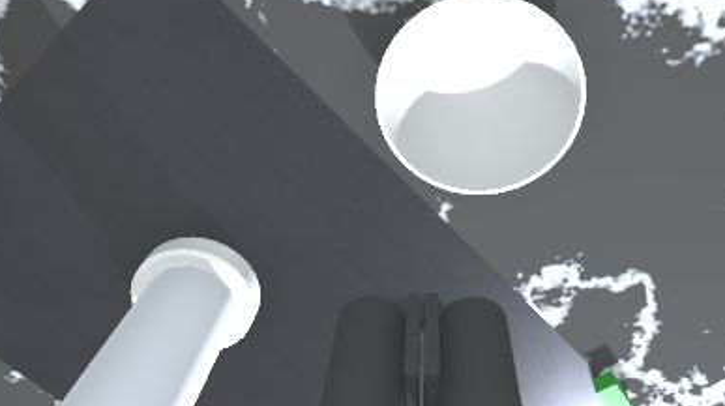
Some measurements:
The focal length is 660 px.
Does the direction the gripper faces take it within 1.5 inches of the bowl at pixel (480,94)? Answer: no
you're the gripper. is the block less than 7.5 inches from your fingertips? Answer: no
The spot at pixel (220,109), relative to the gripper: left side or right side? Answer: left
